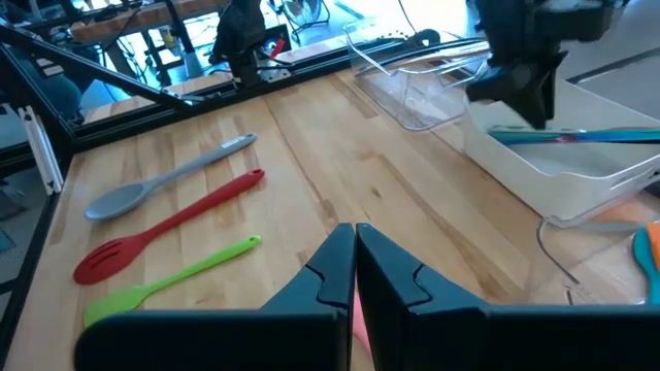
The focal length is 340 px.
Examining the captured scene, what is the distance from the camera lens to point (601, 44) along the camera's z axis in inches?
98.27

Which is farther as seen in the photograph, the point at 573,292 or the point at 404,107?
the point at 404,107

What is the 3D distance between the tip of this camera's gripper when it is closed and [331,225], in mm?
314

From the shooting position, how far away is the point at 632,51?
235.6 centimetres

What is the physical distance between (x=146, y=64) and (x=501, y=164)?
2797mm

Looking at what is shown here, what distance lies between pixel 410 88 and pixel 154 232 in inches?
19.60

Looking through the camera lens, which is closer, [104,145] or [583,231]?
[583,231]

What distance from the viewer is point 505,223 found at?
1.270 ft

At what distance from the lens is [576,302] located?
0.311 meters

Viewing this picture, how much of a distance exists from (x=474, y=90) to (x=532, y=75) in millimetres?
65

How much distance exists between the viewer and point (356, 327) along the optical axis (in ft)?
1.054

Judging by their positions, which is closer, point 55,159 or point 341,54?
point 55,159

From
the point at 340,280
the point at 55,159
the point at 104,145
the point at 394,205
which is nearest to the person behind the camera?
the point at 340,280

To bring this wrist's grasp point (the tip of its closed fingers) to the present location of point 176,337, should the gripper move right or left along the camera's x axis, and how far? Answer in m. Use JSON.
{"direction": "left", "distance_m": 0.026}

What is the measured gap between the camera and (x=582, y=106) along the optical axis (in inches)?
16.69

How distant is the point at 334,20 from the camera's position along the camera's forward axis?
346.1 cm

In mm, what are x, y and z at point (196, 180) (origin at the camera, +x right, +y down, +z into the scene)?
(-205, -5, 523)

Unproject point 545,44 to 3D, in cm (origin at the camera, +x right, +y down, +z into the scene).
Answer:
(23.2, -14.9, 35.6)

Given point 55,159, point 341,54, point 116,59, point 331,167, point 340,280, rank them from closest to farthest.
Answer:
point 340,280
point 331,167
point 55,159
point 341,54
point 116,59

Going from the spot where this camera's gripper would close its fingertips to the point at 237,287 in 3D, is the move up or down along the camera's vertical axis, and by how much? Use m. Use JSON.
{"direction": "down", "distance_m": 0.096}

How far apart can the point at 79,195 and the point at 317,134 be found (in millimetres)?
396

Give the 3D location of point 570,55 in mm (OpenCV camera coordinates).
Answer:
(1780, -944, 2444)

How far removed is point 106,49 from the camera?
4.728 ft

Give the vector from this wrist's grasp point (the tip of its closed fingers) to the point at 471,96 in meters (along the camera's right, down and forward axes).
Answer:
(0.143, -0.112, 0.249)

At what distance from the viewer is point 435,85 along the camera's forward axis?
0.634m

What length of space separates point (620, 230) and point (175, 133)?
2.236ft

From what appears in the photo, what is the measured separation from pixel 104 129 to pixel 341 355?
30.47 inches
